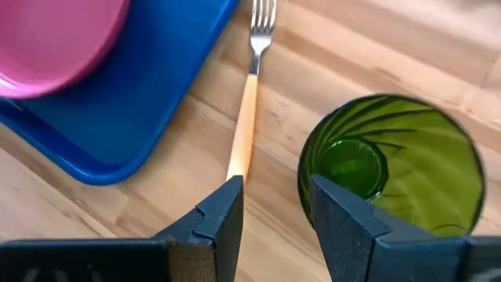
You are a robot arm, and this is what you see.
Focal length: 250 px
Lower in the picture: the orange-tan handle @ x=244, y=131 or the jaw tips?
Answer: the jaw tips
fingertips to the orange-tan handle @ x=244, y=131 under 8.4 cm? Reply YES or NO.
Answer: NO
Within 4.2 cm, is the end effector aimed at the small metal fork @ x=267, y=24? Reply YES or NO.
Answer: NO
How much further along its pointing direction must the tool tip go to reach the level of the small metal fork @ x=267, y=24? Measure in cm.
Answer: 19.0
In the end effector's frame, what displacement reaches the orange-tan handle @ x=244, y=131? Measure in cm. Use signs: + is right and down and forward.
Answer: (-2.2, 2.3, 14.1)
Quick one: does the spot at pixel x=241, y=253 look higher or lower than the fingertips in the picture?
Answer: lower
